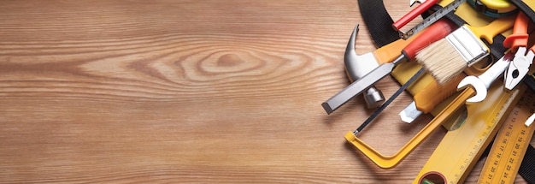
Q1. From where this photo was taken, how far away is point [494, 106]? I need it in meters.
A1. around 1.345 m

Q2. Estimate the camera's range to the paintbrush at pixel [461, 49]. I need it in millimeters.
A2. around 1315 mm

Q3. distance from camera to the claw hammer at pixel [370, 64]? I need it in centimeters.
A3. around 138.8 cm

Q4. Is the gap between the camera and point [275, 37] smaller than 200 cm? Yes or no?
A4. yes

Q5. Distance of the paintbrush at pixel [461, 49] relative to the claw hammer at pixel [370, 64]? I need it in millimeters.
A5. around 139 mm

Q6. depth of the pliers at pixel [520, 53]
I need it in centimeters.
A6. around 130.4 cm

